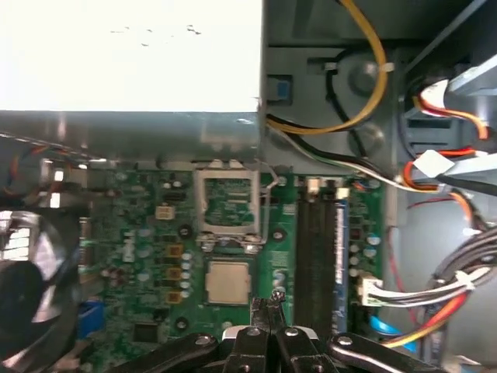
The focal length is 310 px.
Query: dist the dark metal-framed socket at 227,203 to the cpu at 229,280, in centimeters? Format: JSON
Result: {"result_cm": 6.0}
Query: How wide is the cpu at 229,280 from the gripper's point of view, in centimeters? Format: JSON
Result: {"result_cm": 3.5}
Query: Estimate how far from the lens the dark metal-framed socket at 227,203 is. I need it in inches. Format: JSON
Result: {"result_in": 9.8}
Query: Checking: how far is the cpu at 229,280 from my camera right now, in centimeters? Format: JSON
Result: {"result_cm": 24.0}
